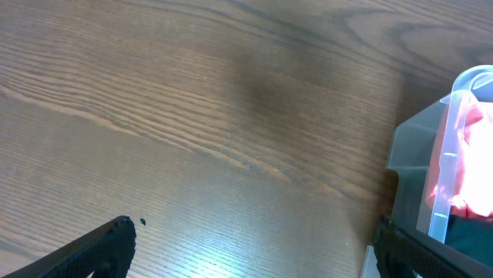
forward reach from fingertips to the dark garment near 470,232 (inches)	3
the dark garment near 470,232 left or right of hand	right
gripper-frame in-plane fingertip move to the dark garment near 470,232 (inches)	7 to the right, then 3 down
